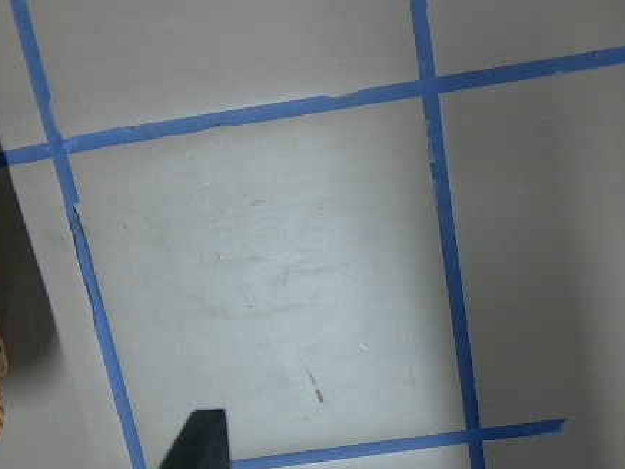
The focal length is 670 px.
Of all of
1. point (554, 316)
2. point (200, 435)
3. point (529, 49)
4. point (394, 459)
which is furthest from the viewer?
point (394, 459)

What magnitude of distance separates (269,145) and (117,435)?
23.3cm

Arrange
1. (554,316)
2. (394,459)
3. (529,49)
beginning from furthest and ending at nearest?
1. (394,459)
2. (554,316)
3. (529,49)

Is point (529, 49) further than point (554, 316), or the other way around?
point (554, 316)

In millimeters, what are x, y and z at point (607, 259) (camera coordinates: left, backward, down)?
(-189, -414, 16)

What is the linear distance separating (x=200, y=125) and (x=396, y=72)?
126mm

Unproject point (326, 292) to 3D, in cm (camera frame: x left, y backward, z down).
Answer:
(-1.0, -44.2, 3.8)

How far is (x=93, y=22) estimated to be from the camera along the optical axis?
42.7cm

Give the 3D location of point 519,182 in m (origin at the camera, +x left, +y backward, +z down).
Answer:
(-0.130, -0.412, -0.033)

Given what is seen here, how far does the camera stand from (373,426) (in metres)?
0.46

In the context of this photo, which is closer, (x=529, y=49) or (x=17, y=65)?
(x=529, y=49)

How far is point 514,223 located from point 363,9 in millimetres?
161

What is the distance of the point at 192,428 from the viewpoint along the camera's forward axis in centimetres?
13.4

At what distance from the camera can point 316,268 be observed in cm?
44.0

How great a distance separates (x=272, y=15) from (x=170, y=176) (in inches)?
4.69

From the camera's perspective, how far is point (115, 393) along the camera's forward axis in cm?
47.6

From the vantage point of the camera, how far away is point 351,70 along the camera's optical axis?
41.2cm

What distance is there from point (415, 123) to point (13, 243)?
27.5cm

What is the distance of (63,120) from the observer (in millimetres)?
442

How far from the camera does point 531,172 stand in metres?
0.41

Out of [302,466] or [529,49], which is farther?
[302,466]

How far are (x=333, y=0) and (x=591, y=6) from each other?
0.15 m

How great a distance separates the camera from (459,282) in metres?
0.43
